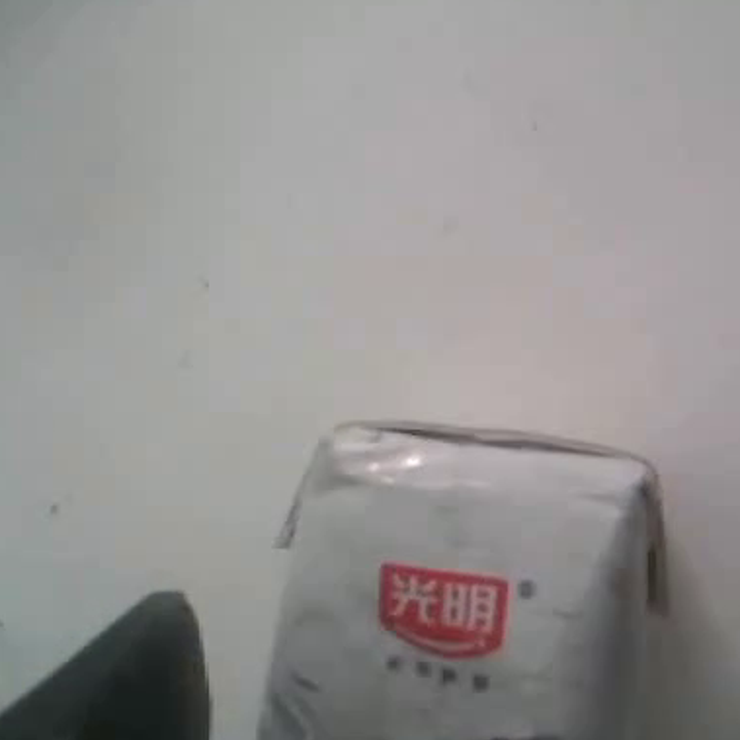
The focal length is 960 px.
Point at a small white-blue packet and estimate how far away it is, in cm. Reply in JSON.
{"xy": [469, 658], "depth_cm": 11.8}
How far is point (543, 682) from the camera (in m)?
0.116
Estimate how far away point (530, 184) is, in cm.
16.6
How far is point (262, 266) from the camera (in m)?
0.172
